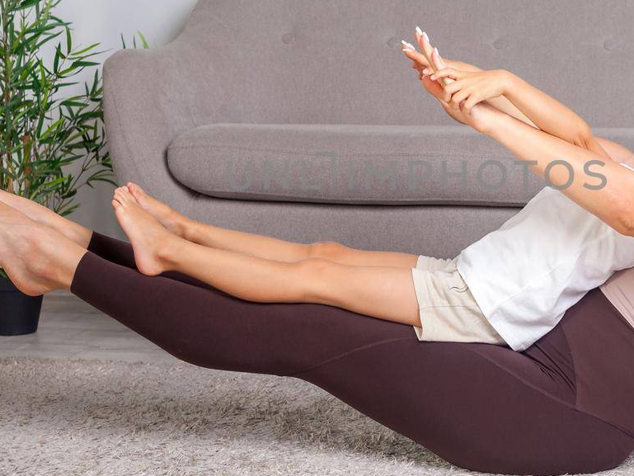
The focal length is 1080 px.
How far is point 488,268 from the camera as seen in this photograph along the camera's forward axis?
1594 millimetres

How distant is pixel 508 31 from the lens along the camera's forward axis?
9.28 ft

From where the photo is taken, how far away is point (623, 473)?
1650 mm

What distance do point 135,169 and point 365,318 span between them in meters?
0.99

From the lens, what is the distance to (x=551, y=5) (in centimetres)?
281

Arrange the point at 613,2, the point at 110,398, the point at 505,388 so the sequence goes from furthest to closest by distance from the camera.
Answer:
the point at 613,2 → the point at 110,398 → the point at 505,388

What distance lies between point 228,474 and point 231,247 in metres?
0.39

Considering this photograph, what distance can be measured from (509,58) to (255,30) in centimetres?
71

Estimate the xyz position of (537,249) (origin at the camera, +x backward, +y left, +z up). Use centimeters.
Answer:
(-158, -33, -2)

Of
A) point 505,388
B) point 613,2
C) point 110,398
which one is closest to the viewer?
point 505,388

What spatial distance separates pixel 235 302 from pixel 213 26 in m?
1.48

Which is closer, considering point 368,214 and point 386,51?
point 368,214

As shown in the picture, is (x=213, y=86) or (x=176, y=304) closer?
(x=176, y=304)

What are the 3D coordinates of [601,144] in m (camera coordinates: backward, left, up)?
(-1.82, -0.49, 0.16)

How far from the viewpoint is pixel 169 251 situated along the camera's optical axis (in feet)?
5.59

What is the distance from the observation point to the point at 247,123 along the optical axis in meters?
2.84

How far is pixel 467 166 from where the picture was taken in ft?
7.32

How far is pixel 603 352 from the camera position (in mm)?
1610

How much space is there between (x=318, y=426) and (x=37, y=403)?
0.55m

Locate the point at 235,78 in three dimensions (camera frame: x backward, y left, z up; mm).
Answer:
(-2895, 216, 424)

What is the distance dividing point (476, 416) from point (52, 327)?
158 cm

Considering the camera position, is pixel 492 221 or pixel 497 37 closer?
pixel 492 221

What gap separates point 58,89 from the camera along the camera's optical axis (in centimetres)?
315
